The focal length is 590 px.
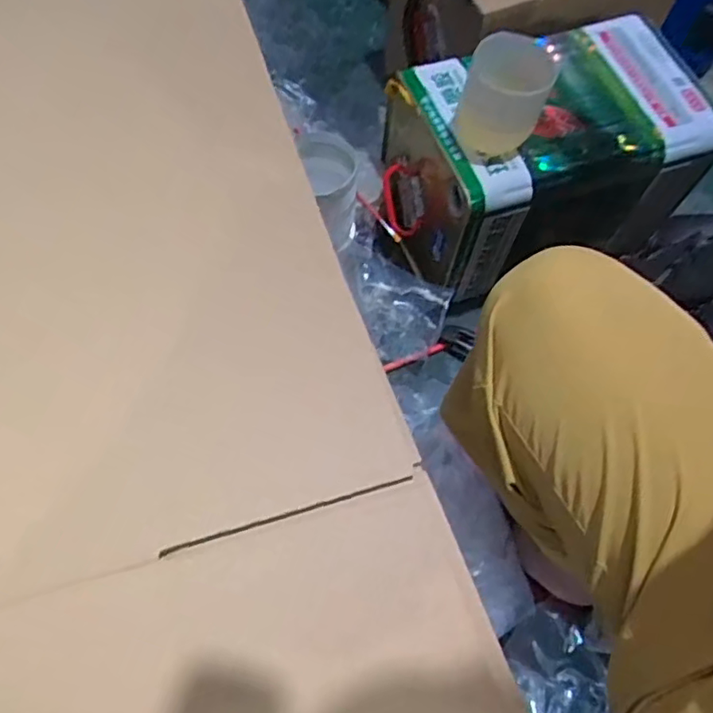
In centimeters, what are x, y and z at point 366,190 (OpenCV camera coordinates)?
(1.3, -23.1, 84.5)

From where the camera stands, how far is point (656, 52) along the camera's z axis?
0.804m

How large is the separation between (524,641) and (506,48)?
0.667 m

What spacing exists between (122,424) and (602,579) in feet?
1.070

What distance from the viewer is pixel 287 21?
122.7 cm

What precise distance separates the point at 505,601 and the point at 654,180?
22.26 inches

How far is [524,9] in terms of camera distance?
0.893 meters

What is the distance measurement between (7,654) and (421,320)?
2.021 feet

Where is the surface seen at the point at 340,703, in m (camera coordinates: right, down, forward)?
(-0.008, 0.178, 0.295)

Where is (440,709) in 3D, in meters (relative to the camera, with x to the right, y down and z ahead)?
(0.043, 0.181, 0.298)

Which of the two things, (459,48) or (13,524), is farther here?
(459,48)

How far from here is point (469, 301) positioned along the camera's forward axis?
89.2 centimetres

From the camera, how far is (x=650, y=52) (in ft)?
2.680

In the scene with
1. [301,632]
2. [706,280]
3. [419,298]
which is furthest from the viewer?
[706,280]

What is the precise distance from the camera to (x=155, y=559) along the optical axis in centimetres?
32.0

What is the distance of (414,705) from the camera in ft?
0.978

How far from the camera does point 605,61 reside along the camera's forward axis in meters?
0.810

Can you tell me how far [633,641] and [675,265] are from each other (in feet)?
2.470

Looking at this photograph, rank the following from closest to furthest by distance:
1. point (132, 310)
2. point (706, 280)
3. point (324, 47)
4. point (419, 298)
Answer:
1. point (132, 310)
2. point (419, 298)
3. point (706, 280)
4. point (324, 47)

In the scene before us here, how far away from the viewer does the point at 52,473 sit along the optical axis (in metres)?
0.343

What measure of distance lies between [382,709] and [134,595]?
0.471 feet

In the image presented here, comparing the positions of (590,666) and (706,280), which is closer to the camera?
(590,666)

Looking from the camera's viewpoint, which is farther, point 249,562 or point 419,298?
point 419,298
